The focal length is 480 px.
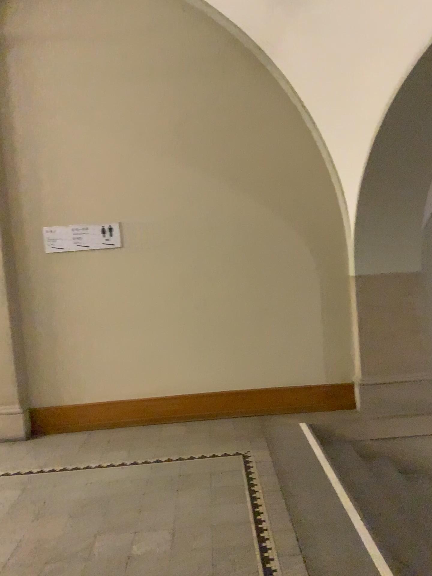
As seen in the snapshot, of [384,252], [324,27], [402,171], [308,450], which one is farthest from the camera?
[384,252]

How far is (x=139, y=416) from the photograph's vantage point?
13.3 ft

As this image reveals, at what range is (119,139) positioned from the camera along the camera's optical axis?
3971 millimetres

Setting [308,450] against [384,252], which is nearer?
[308,450]

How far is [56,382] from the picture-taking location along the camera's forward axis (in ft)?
13.4

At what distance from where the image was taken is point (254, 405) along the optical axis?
4.08 m

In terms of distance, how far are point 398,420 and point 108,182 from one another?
3092 millimetres

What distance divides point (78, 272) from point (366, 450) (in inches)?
109

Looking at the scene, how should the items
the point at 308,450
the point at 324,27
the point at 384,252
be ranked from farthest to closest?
the point at 384,252 → the point at 308,450 → the point at 324,27

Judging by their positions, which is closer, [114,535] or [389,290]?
[114,535]

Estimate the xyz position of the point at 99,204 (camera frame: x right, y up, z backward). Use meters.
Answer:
(-0.97, 0.64, -4.00)

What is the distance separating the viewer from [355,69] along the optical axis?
2963mm

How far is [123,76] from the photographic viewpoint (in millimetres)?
3938

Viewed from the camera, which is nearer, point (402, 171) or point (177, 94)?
point (402, 171)

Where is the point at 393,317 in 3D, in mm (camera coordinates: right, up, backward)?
(1484, -295, -3965)

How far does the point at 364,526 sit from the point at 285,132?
9.61 ft

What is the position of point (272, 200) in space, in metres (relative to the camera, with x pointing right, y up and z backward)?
(0.48, 0.68, -4.02)

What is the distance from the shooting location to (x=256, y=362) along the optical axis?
4.11m

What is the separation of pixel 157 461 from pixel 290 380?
4.54 ft

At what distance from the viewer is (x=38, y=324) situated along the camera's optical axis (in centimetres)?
404

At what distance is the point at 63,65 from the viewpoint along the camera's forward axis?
12.9ft

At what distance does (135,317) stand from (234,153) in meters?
1.62

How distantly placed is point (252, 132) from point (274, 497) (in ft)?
9.10
